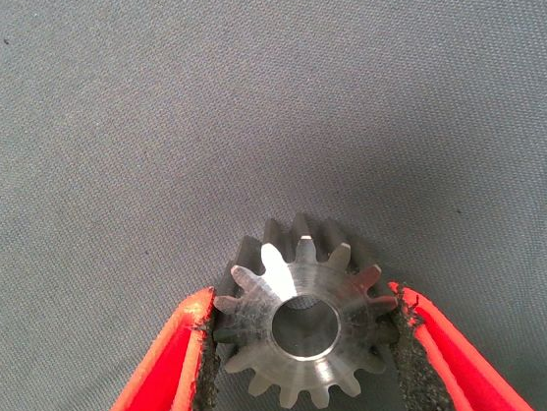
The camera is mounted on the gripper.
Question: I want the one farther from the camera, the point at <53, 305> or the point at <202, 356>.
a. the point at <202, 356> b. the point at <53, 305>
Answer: b

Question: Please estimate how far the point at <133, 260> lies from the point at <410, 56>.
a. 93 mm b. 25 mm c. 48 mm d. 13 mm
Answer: a

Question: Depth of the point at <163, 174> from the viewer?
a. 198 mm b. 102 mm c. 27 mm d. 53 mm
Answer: b

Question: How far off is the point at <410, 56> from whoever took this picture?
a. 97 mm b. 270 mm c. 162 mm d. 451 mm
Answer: a

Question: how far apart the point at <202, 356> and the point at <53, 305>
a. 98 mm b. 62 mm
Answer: b

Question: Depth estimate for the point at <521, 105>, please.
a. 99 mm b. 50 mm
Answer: a

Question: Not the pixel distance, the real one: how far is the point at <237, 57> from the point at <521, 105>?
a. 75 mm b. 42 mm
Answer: a

